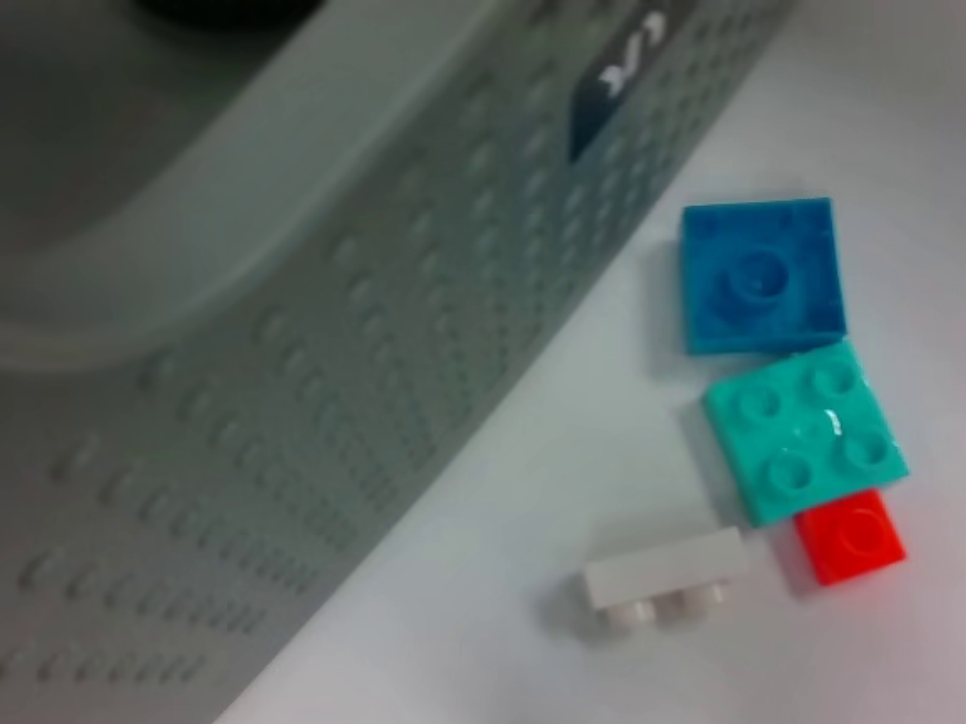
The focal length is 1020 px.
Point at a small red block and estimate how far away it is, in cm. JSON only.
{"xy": [848, 534], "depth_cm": 20.7}
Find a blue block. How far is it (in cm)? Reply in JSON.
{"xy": [762, 291], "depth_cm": 22.3}
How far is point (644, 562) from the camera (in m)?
0.204
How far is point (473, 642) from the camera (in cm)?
21.7
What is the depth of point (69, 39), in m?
0.258
